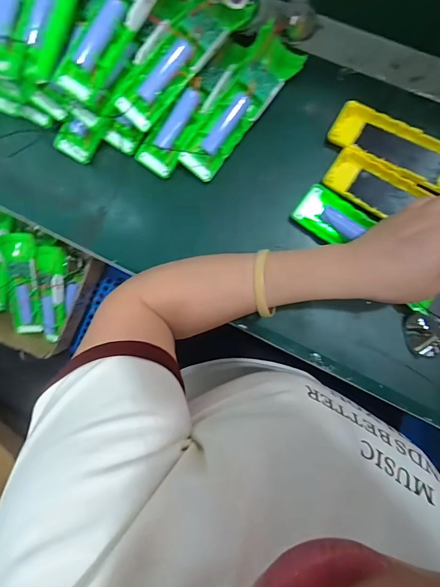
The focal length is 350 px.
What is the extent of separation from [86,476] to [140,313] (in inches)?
5.80

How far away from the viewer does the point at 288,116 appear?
0.389 meters

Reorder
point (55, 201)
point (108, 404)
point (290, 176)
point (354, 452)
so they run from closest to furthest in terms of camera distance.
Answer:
1. point (108, 404)
2. point (354, 452)
3. point (290, 176)
4. point (55, 201)

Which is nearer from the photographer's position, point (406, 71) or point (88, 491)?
point (88, 491)

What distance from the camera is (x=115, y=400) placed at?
209mm

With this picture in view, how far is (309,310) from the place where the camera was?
0.385 metres

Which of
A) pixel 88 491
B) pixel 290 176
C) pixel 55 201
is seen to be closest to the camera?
pixel 88 491

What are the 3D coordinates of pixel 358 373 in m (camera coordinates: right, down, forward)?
(0.146, 0.084, 0.372)

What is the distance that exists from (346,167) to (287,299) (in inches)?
6.59

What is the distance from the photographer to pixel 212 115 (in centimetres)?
37.1

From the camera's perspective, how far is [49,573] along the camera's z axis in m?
0.135

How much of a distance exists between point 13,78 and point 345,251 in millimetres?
374

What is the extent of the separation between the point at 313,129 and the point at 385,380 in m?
0.279

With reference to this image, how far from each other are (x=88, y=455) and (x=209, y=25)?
0.393 metres

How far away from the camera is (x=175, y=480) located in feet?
0.543

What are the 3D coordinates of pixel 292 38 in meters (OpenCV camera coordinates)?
(0.080, -0.282, 0.389)

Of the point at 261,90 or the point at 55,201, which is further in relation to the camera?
the point at 55,201

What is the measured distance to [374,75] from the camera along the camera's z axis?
37.4 centimetres

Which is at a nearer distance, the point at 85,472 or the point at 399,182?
the point at 85,472

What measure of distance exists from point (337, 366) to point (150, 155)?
30.8 centimetres

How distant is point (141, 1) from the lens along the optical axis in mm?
321

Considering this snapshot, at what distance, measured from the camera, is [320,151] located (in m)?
0.373

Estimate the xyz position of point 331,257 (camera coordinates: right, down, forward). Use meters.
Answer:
(0.096, -0.031, 0.302)
